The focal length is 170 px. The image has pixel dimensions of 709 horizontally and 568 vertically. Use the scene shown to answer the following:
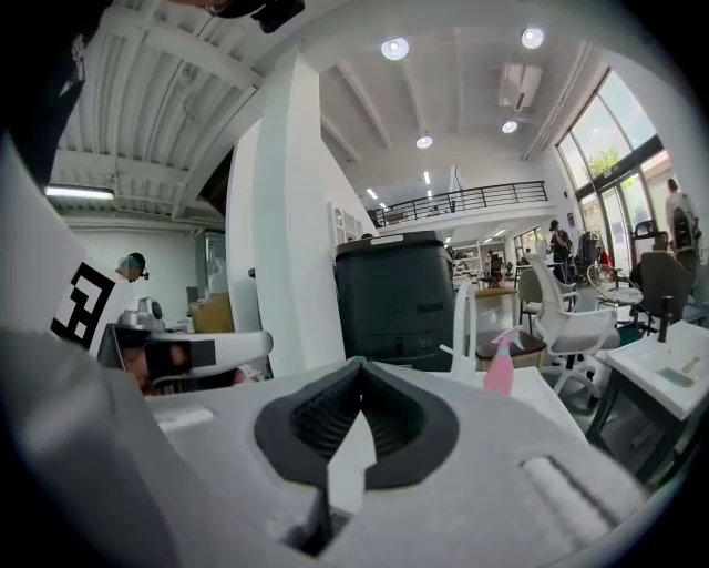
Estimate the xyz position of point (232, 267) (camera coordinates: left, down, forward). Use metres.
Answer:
(0.991, -0.101, 1.147)

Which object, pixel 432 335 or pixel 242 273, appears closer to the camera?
pixel 432 335

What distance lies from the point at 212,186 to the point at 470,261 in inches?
252.37

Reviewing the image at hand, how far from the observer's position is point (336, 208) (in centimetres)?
212.2

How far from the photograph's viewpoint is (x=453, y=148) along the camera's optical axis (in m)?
4.249

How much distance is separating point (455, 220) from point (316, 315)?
581.5 cm

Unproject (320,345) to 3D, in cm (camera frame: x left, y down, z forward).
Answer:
(13.3, 23.6, 58.0)

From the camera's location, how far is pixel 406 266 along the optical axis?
68.9 centimetres

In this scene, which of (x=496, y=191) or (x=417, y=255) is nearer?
(x=417, y=255)

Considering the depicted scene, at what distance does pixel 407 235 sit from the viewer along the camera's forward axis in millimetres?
630

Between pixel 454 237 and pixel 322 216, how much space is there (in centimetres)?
614.0

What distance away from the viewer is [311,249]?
0.600 m

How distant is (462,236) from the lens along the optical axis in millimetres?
5336

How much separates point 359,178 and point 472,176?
405.1cm

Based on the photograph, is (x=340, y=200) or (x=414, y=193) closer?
(x=340, y=200)

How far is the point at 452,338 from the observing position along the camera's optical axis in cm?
67.0

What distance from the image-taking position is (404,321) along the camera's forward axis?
0.694 m
